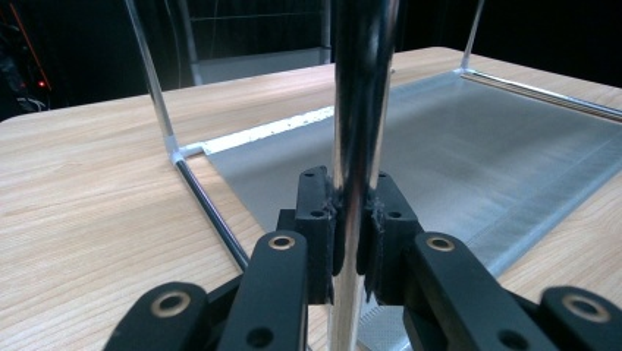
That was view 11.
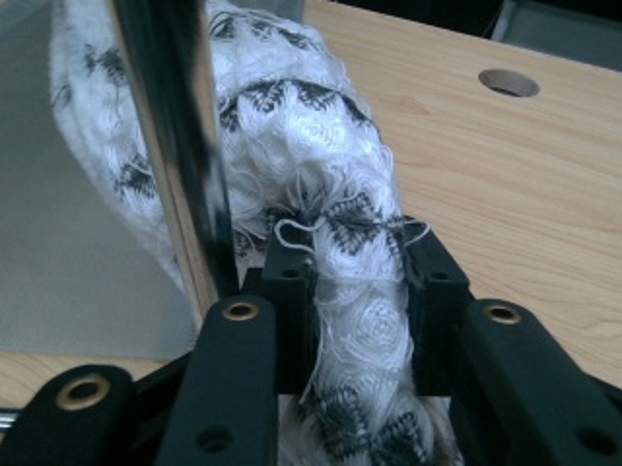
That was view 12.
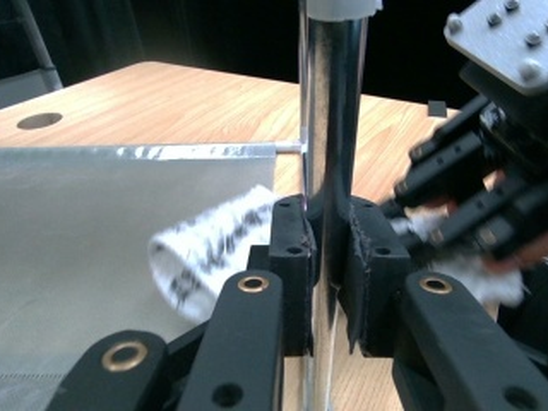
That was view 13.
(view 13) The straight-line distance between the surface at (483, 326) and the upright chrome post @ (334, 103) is 1.9 inches.
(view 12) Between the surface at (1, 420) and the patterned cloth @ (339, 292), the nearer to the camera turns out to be the patterned cloth @ (339, 292).
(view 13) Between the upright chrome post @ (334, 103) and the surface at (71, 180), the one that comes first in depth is the upright chrome post @ (334, 103).
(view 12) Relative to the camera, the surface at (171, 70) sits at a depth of 2.3 inches.
